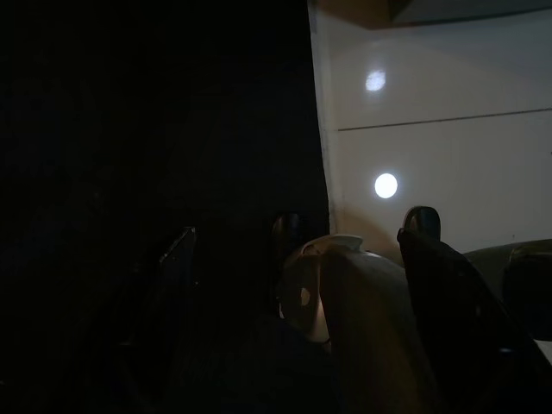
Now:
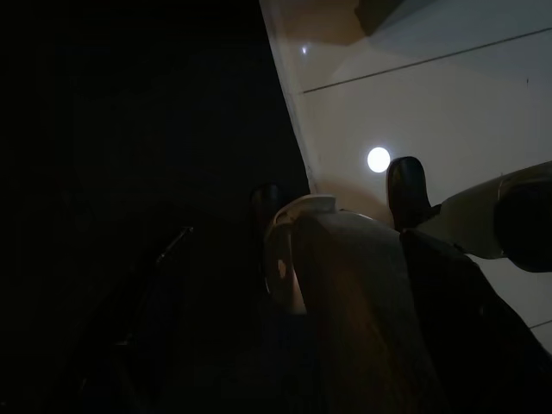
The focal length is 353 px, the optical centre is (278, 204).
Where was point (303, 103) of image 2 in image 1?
[336, 140]
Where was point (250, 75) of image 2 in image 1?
[292, 108]
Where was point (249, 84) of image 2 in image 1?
[289, 116]
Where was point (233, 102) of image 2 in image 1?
[272, 130]
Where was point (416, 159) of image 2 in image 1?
[434, 210]
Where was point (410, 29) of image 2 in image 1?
[443, 88]
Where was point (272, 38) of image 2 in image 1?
[318, 79]
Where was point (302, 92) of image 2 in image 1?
[337, 130]
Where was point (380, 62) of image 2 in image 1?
[412, 114]
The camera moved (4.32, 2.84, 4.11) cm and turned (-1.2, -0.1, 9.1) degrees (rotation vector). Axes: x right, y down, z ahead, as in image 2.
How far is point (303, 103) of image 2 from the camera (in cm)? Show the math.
Same point in image 1: (336, 140)
Lens distortion: small
With the camera's turn undone = (336, 140) rotated by (1.2, 0.1, -9.1) degrees = (325, 124)
Shift in x = 325 − 303 = 22 px
Pixels from centre = 325 − 278 = 47 px
Depth = (focal length × move right − pixels from centre × move ahead) ÷ shift = (353 × 4.32 − 47 × 4.11) ÷ 22 = (1524.96 − 193.17) ÷ 22 = 1331.79 ÷ 22 = 60.5 cm
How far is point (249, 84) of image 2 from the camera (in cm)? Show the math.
Same point in image 1: (289, 116)
Lens distortion: small
With the camera's turn undone = (289, 116) rotated by (1.2, 0.1, -9.1) degrees = (275, 107)
Shift in x = 275 − 249 = 26 px
Pixels from centre = 275 − 278 = -3 px
Depth = (focal length × move right − pixels from centre × move ahead) ÷ shift = (353 × 4.32 − (-3) × 4.11) ÷ 26 = (1524.96 − (-12.33)) ÷ 26 = 1537.29 ÷ 26 = 59.1 cm
